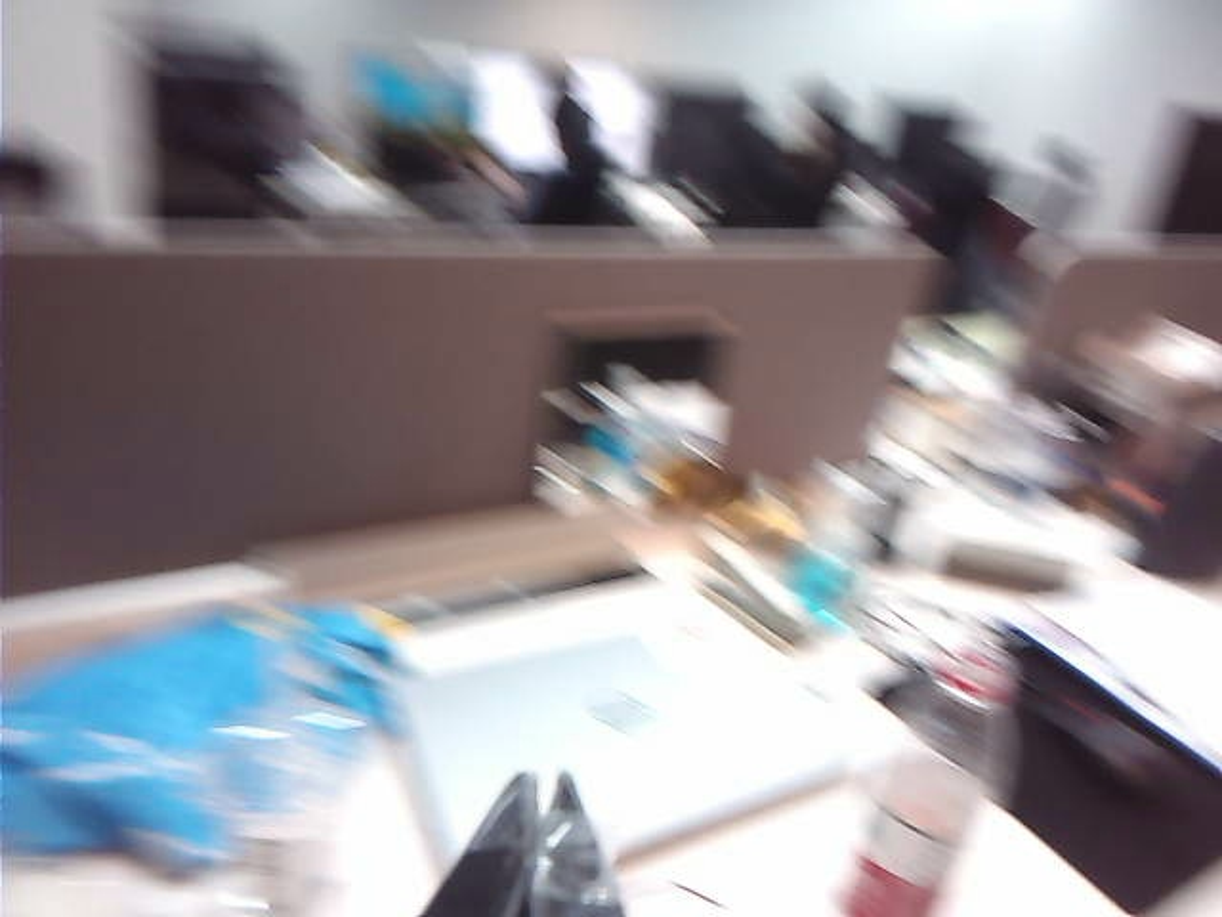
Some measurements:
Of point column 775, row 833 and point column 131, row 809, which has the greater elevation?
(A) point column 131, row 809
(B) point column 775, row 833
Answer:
A
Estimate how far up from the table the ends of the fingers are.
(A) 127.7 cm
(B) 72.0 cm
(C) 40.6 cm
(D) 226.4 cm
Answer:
C
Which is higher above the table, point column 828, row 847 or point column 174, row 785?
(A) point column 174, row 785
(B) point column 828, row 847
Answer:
A
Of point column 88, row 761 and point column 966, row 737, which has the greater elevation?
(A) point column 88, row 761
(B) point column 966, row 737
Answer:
B
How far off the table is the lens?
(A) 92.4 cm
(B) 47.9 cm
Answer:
B
